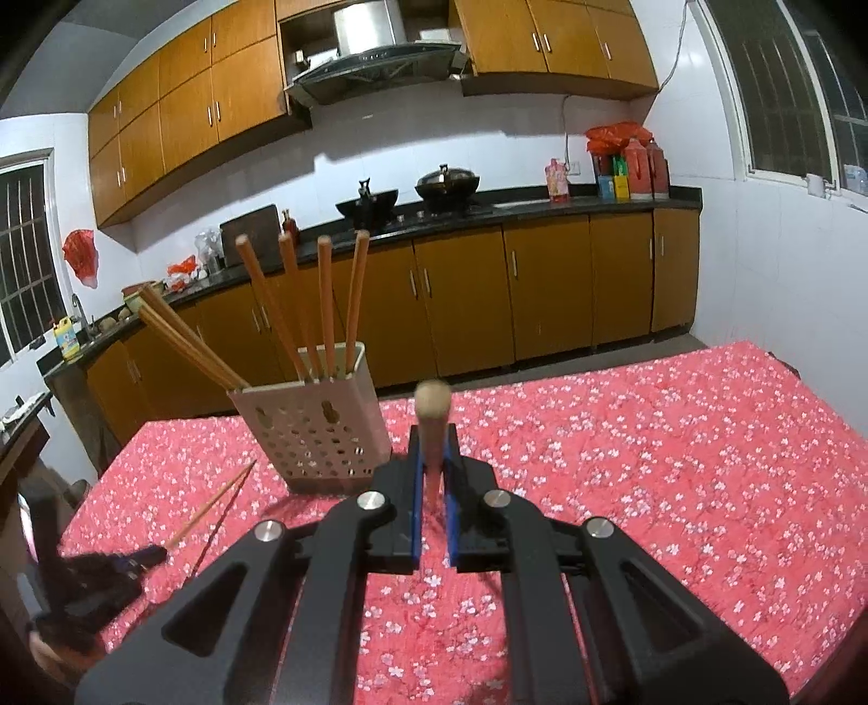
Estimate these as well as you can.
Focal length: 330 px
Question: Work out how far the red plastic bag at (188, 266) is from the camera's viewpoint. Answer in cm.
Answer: 171.7cm

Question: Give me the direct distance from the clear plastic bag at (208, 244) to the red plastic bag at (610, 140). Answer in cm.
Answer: 247.6cm

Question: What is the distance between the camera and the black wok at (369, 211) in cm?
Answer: 141.7cm

